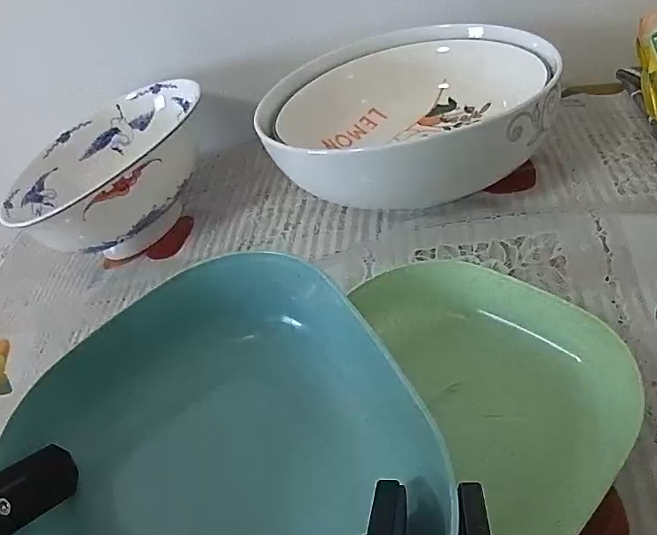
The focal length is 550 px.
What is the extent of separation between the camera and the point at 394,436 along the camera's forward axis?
12.4cm

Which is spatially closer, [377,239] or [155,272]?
[377,239]

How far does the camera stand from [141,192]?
34.9 centimetres

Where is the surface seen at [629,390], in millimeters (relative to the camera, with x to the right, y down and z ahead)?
(110, 43, 175)

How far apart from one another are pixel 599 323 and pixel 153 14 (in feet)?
1.40

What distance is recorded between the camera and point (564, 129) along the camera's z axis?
36.1 cm

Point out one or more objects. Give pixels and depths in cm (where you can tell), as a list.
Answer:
- blue plate (230, 456): 15.3 cm
- green plate (524, 403): 21.2 cm
- blue-patterned bowl (106, 181)

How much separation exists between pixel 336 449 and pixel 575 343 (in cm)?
13.0

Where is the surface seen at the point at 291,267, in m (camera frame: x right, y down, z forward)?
(-0.011, 0.000, 0.164)

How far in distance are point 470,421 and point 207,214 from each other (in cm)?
26.9

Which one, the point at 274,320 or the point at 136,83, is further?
the point at 136,83

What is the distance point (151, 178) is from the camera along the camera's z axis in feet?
1.15

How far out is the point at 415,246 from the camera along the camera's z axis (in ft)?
0.99

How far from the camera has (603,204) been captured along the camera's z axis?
290 millimetres

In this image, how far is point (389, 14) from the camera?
0.42 m

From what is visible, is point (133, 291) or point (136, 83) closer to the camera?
point (133, 291)

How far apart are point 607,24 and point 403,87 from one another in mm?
187

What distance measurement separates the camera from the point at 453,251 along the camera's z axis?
288 millimetres
